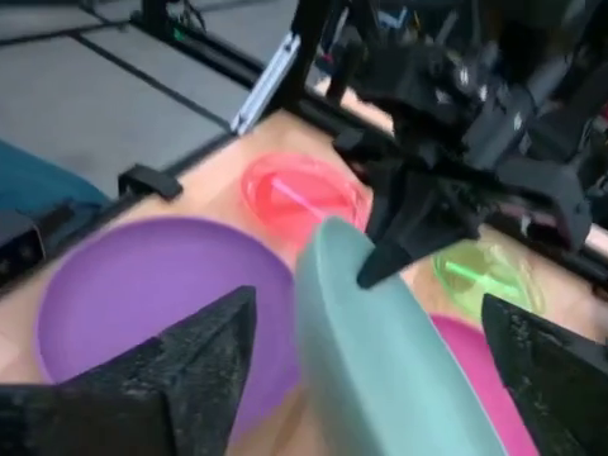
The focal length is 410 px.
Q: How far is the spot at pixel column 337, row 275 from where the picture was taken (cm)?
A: 22.6 cm
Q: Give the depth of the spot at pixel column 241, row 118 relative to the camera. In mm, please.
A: 549 mm
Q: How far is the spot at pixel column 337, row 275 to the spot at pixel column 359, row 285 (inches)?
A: 1.0 in
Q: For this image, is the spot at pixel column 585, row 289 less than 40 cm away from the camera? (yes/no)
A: no
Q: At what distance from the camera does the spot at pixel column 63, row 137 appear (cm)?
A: 171.2 cm
